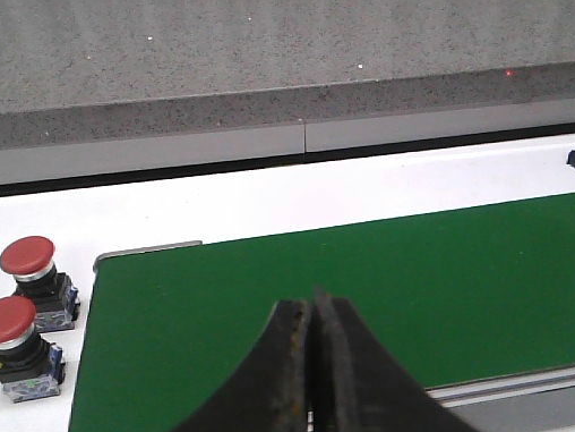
Operator: If you measured from the camera, would the surface at (163,121) or the surface at (324,367) be closer? Return JSON.
Robot: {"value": "surface at (324,367)"}
Operator: distance from the surface at (324,367) to the surface at (163,121), in mm? A rough figure will do. Return JSON.
Robot: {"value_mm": 492}
Operator: In three-dimensional space, how far apart are the surface at (35,64) and the surface at (206,250), in mm? A rough figure will do. Return JSON.
Robot: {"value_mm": 349}
Operator: hey which is further back, the surface at (251,72) or the surface at (256,363)
Return JSON.
Robot: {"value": "surface at (251,72)"}
Operator: Camera-to-surface at (35,64) range, in mm? A rough figure will do. Return JSON.
Robot: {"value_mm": 617}
Operator: Which is closest to the camera between the surface at (206,250) and the surface at (213,171)? Return JSON.
Robot: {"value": "surface at (206,250)"}
Operator: Kindly provide the distance between the surface at (251,72) and the surface at (256,363). Measure in mm. A rough figure will do. Return JSON.
Robot: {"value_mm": 519}
